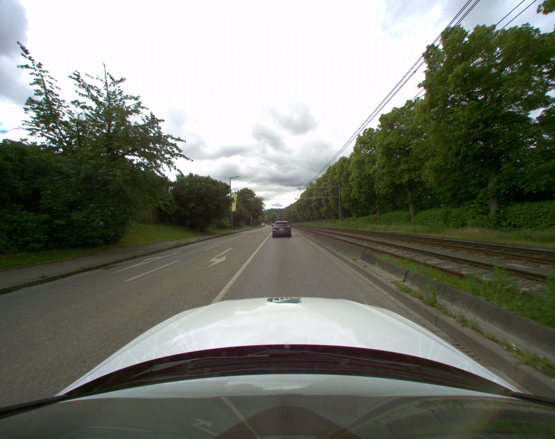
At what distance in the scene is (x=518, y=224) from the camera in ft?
39.6

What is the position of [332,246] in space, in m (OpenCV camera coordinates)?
(2.52, 1.36, 10.32)

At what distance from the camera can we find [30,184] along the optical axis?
392 inches

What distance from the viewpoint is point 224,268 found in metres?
6.53

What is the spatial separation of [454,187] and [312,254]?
14.0 metres

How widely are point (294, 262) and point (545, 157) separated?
673 inches

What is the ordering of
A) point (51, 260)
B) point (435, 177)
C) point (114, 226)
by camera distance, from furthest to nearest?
point (435, 177) > point (114, 226) > point (51, 260)

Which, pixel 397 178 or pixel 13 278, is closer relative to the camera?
pixel 13 278

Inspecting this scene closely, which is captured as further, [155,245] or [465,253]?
[155,245]

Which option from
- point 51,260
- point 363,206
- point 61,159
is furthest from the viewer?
point 363,206

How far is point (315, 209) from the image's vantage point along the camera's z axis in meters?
68.9

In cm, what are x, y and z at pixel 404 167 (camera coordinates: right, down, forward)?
(1181, -483, 1991)

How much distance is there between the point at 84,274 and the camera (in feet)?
23.5

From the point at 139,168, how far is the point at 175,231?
1349 centimetres

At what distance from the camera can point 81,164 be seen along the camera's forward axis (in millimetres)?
11728

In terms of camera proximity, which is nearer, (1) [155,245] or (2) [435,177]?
(1) [155,245]

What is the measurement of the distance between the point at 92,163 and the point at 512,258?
18.3 meters

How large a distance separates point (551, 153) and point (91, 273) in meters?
23.1

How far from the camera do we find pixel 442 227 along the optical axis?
14796 millimetres

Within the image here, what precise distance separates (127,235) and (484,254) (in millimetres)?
19144

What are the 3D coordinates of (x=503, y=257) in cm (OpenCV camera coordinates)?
(763, 132, 713)

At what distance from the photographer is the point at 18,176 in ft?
30.6

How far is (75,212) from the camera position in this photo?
39.8 feet
